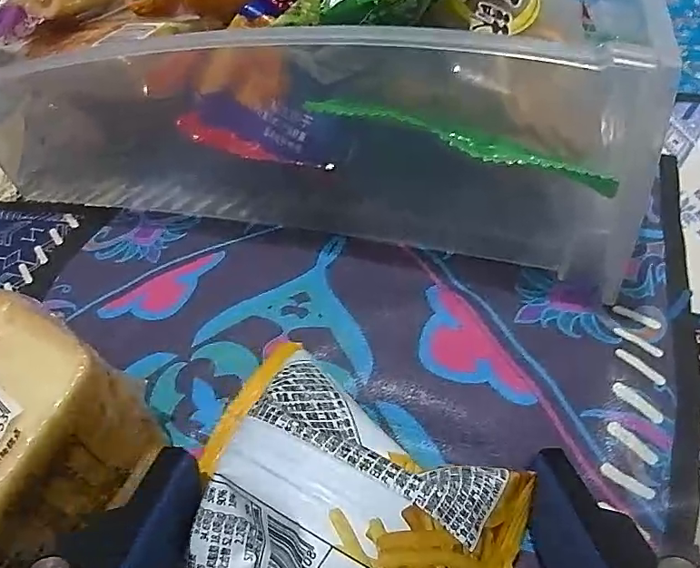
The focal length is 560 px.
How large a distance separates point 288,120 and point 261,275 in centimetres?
4.6

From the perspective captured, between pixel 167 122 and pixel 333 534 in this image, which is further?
pixel 167 122

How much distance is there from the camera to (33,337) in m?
0.11

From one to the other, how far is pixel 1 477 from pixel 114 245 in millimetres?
107

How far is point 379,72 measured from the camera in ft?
0.38

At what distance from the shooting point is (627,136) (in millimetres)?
104

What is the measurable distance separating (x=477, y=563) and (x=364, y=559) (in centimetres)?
2.0

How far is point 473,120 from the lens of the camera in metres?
0.12

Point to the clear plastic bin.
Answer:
(639, 155)

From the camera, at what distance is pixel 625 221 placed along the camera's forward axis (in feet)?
0.41

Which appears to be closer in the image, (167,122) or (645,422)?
(645,422)

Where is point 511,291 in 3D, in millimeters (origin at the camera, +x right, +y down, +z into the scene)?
(43, 2, 146)

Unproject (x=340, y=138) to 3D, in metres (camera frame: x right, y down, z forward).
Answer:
(-0.003, -0.036, 0.137)

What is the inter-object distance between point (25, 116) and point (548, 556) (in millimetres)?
206

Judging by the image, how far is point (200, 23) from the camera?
18.8 cm

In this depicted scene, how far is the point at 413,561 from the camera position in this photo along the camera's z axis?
0.285ft

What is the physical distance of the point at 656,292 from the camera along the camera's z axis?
142 millimetres

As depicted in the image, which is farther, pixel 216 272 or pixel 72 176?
pixel 72 176
